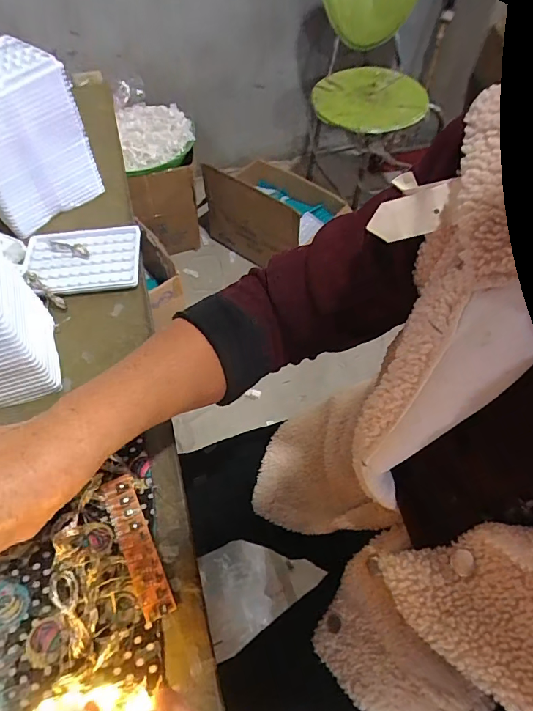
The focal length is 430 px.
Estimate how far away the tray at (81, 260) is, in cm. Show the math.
Opposite edges: (22, 266), (139, 253)
Real size ≈ 13.6 cm
Size in the image = √((139 - 22)² + (266 - 253)²) = 118 px
Depth = focal length · real size / size in the image = 430 · 13.6 / 118 = 49.6 cm
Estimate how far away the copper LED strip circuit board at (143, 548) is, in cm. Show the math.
Opposite edges: (113, 479), (161, 618)
Real size ≈ 10.9 cm
Size in the image = √((161 - 113)² + (618 - 479)²) = 147 px
Depth = focal length · real size / size in the image = 430 · 10.9 / 147 = 31.9 cm
